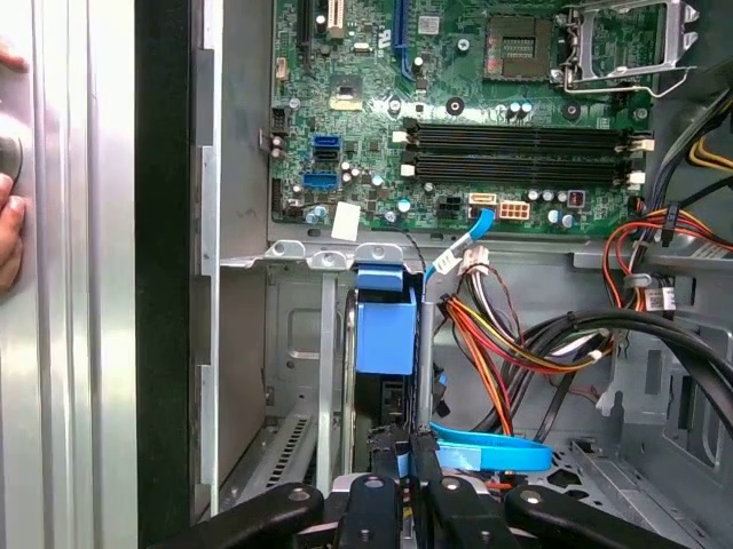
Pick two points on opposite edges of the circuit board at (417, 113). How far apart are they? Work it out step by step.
Real size ≈ 24.7 cm
Edges: (273, 109), (649, 120)
Size in pixels = √((649 - 273)² + (120 - 109)²) = 376 px
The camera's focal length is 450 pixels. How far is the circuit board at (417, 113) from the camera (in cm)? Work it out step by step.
Depth = focal length · real size / size in pixels = 450 · 24.7 / 376 = 29.6 cm
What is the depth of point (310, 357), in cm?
33.3
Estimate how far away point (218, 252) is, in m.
0.16
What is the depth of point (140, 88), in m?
0.15
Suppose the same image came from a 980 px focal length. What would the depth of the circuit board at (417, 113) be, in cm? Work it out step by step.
Depth = focal length · real size / size in pixels = 980 · 24.7 / 376 = 64.4 cm
